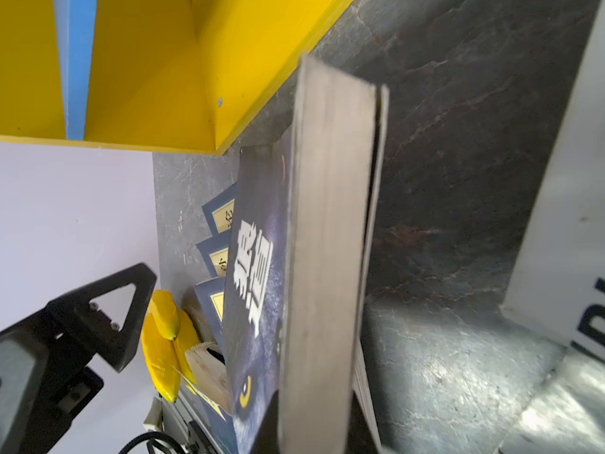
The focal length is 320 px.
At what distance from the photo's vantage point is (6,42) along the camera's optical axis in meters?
0.265

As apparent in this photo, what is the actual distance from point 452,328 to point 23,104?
34.9 centimetres

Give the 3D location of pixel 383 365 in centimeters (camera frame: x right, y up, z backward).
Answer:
(5.1, -8.2, -20.0)

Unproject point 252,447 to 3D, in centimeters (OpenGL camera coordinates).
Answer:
(-1.1, -4.5, -7.0)

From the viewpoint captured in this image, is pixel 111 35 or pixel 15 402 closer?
pixel 15 402

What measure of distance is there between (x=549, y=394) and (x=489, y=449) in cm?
5.5

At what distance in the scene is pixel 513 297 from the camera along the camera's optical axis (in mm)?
107

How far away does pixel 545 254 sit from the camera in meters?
0.098

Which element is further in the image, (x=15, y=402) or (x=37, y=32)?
(x=37, y=32)

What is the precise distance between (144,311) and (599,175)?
0.814 feet

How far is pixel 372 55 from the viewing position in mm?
190

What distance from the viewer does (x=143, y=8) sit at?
0.341m

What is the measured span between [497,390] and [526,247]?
0.267 feet

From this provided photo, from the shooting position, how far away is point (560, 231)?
9.4cm

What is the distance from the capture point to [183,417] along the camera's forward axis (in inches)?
22.28

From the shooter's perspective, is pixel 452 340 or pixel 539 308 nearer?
pixel 539 308

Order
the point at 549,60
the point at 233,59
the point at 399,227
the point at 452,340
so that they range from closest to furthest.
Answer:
the point at 549,60 < the point at 452,340 < the point at 399,227 < the point at 233,59

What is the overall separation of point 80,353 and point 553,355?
286mm

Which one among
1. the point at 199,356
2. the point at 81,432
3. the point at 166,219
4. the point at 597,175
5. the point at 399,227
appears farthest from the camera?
the point at 81,432

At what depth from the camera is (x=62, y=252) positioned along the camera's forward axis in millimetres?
589

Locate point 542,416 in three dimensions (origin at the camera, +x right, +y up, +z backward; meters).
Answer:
(0.091, -0.067, -0.118)

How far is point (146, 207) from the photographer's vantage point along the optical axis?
0.663m

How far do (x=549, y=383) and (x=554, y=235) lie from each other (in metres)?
0.058
